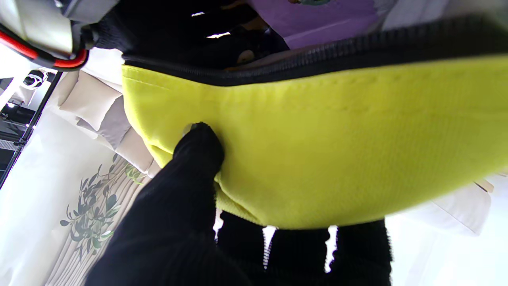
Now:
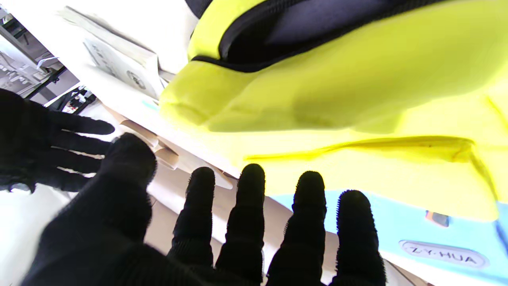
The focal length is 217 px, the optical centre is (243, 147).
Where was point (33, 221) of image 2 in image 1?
[70, 153]
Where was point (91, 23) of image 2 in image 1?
out of view
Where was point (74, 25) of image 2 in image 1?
out of view
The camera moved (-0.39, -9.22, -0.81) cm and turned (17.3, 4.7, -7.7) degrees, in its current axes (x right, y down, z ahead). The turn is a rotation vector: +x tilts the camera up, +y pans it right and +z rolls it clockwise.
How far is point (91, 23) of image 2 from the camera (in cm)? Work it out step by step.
In image 1: out of view, so can't triangulate
Estimated depth ≈ 34.8 cm
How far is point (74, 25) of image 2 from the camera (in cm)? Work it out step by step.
In image 1: out of view, so can't triangulate
Estimated depth ≈ 36.2 cm
